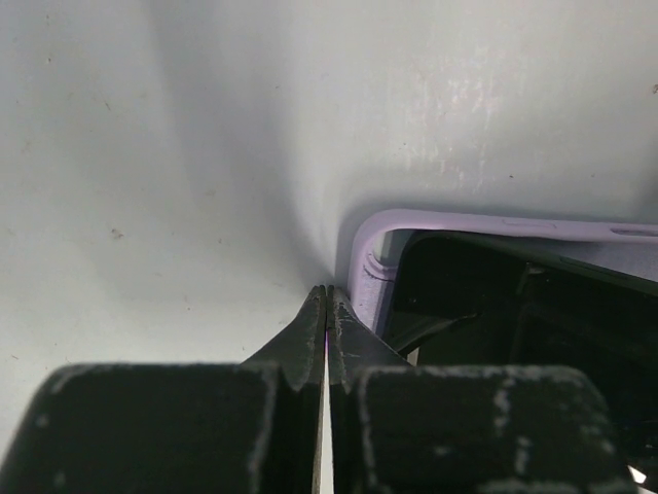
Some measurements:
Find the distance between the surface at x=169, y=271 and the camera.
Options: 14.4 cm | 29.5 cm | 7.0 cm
14.4 cm
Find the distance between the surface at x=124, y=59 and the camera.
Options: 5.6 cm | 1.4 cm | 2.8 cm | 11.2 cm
11.2 cm
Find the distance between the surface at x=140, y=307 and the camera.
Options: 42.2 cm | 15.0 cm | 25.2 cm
15.0 cm
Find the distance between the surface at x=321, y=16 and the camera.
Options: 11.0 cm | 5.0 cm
11.0 cm
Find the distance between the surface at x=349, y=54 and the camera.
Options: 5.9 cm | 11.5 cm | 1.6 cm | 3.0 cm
11.5 cm
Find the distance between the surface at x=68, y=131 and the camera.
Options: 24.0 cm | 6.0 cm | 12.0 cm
12.0 cm
